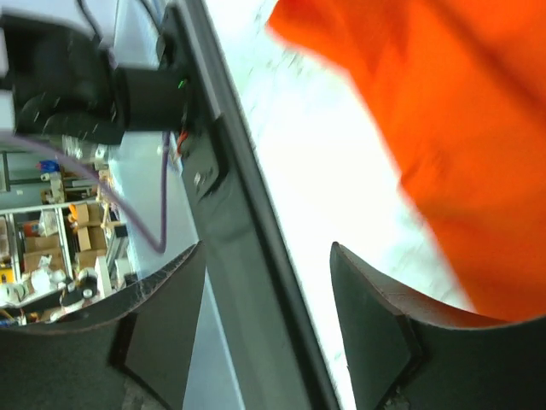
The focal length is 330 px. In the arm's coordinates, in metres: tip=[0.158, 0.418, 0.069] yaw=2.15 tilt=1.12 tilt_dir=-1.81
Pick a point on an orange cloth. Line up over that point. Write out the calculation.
Orange cloth: at (448, 73)
Going straight down, the gripper lands at: (356, 233)
Gap right in the image ~ 0.054 m
Gap up in the image ~ 0.072 m
Image right, in the arm's axes = (cos(yaw), sin(yaw)) = (cos(2.15), sin(2.15)) = (-0.547, 0.837)
Image up, in the arm's axes = (-sin(yaw), cos(yaw)) = (-0.837, -0.547)
Move = gap right * image right + gap up * image up = 0.054 * (-0.547, 0.837) + 0.072 * (-0.837, -0.547) = (-0.090, 0.006) m
Goal = tip + move = (0.158, 0.418) + (-0.090, 0.006) = (0.068, 0.424) m
Distance to move = sqrt((-0.090)**2 + 0.006**2) = 0.090 m
Lined up before the move (within 0.02 m)? 0.090 >= 0.02, so no
